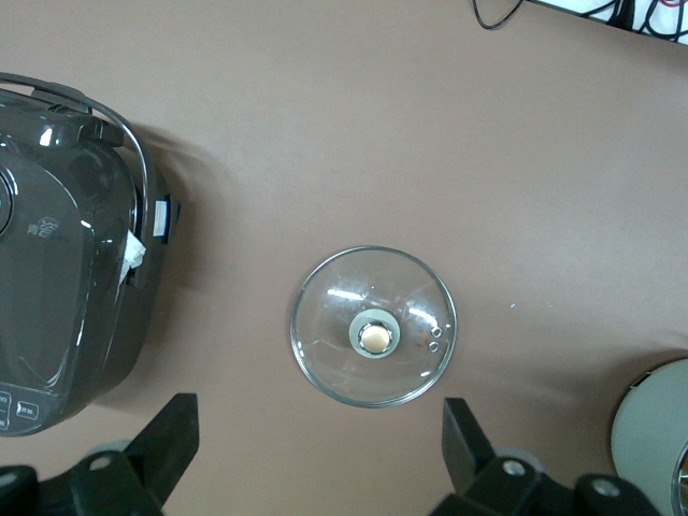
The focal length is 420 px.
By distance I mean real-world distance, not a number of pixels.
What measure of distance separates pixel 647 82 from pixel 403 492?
2.277ft

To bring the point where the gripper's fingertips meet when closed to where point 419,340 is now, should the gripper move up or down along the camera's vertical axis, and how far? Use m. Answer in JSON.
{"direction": "down", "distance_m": 0.052}

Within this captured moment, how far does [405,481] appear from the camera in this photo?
0.63 metres

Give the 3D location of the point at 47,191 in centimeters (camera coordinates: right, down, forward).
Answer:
(-29.5, -7.0, 40.6)

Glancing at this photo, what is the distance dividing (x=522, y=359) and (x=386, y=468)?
0.26 m

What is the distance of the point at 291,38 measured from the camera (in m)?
0.58

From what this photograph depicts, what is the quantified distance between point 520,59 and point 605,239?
0.28 meters

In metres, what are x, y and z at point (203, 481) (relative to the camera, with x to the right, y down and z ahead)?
(-0.223, 0.338, 0.640)

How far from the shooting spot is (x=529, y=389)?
61.7cm

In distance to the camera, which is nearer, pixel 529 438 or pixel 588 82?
pixel 588 82

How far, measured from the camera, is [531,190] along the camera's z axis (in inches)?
23.35

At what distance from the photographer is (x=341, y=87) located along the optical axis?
585 millimetres

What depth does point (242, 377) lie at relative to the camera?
62.4cm

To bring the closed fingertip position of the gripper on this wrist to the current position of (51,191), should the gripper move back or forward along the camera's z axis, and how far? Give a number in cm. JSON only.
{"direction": "forward", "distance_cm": 24.2}

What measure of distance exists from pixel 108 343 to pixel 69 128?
0.23 meters

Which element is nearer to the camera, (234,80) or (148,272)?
(148,272)

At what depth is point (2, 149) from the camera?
0.40 m

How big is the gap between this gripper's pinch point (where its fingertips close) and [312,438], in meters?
0.51

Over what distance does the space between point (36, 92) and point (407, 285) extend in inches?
20.04

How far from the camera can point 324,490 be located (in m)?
0.64

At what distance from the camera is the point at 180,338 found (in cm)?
62.1

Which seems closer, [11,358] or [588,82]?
[11,358]

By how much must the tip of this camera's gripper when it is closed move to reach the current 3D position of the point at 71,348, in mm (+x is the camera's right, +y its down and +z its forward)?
(-277, 27, 265)

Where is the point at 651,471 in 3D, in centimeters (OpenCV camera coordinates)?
(38.4, 26.3, 52.1)

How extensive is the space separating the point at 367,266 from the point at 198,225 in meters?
0.25

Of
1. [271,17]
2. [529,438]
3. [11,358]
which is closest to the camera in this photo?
[11,358]

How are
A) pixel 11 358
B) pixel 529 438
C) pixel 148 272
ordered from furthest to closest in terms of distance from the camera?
pixel 529 438 → pixel 148 272 → pixel 11 358
